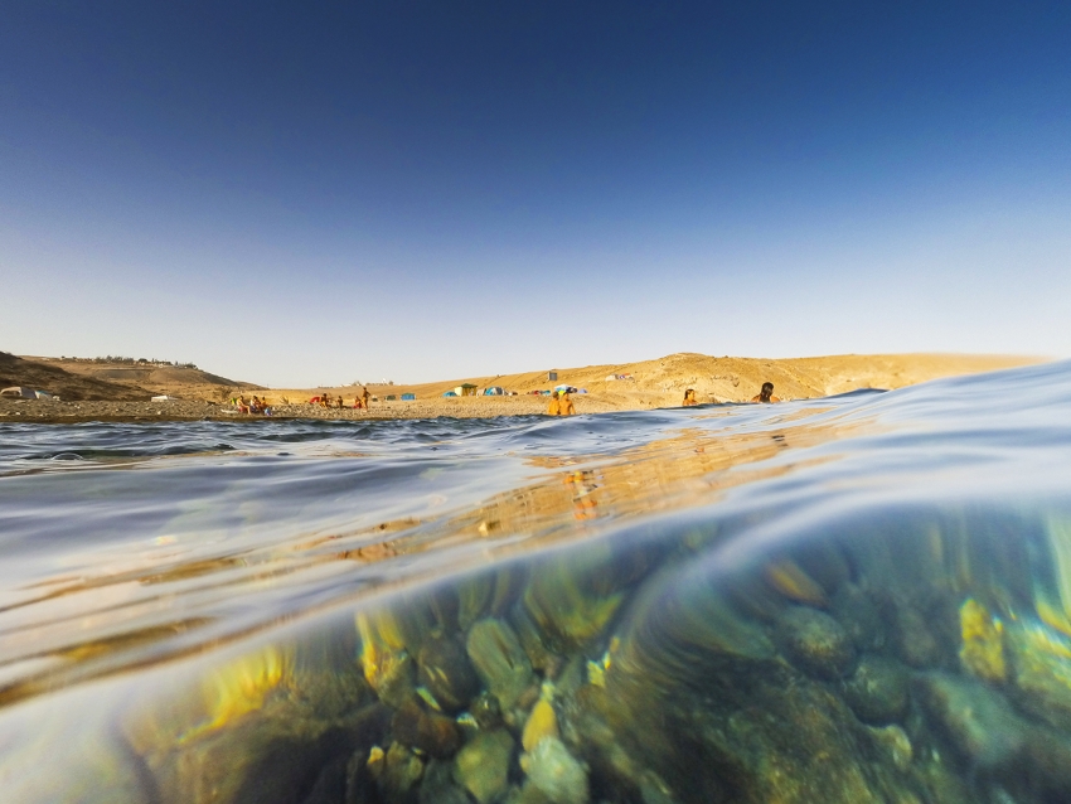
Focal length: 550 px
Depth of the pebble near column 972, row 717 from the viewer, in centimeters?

The camera is 82.0cm from the pebble near column 972, row 717.

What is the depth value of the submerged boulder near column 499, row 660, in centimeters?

104.6cm from the camera.

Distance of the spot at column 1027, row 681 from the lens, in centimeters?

Roughly 84.8cm.

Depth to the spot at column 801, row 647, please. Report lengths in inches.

Estimated at 37.6in.

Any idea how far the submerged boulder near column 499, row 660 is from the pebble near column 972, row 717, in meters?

My estimate is 0.750m.

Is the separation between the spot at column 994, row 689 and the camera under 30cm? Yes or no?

no

